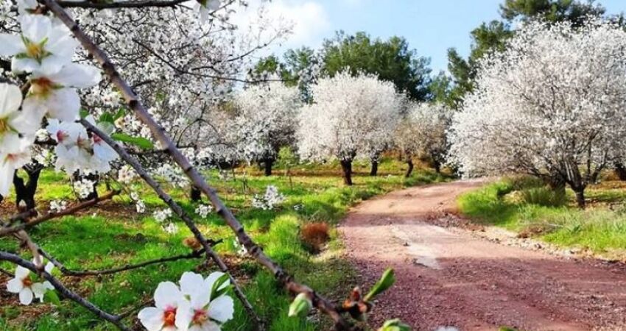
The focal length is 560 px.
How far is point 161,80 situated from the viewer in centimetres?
488

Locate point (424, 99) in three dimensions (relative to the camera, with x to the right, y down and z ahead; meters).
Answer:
(7.17, -4.23, 35.66)

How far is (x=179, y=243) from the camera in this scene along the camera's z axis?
847 cm

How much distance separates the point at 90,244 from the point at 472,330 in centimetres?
588

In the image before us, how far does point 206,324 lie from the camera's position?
2.20 feet

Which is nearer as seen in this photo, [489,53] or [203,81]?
[203,81]

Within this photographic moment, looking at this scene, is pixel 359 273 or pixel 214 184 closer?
pixel 359 273

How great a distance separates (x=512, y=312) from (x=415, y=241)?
397 centimetres

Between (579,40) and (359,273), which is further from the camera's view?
(579,40)

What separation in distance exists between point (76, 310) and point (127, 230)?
15.1ft

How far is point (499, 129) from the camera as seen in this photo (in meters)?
12.6

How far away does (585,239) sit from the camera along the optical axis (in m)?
8.67

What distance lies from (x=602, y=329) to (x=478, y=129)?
27.0ft

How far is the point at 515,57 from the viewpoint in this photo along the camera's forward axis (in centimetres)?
1309

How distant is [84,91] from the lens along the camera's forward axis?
166 inches

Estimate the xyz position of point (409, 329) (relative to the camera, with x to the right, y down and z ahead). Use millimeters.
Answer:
(81, 139, 470)

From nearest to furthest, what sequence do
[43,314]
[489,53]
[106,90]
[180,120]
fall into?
[106,90] < [43,314] < [180,120] < [489,53]

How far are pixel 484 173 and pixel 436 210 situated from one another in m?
1.46

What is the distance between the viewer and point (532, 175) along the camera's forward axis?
1335cm

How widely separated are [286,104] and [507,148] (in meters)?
17.6

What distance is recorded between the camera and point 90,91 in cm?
427

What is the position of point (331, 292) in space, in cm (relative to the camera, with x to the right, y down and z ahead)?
(20, 142, 620)

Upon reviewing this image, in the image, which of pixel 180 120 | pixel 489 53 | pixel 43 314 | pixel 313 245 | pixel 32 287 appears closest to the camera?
pixel 32 287
